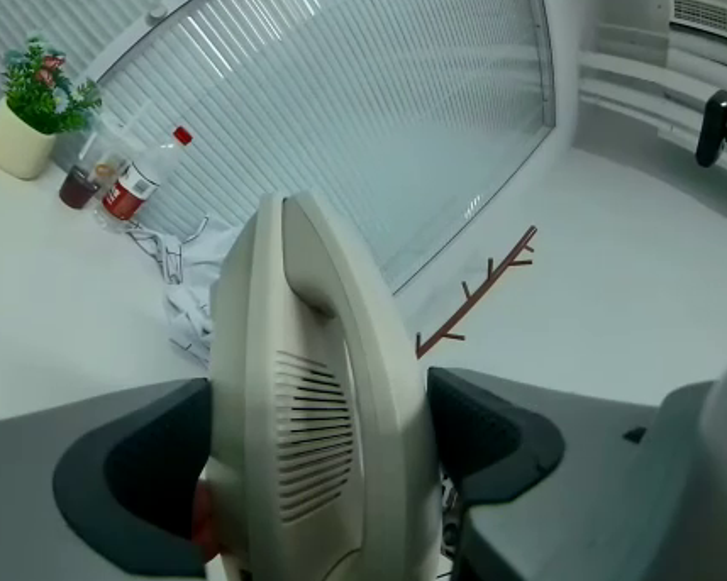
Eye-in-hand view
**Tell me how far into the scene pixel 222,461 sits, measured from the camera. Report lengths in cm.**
7.2 centimeters

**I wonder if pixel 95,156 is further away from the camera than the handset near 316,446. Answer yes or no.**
yes

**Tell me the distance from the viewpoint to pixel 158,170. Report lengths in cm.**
30.2 centimeters

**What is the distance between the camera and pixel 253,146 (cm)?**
44.9 centimeters

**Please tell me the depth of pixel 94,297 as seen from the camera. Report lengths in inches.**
8.8 inches

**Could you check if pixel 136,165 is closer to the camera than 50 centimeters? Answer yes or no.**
yes

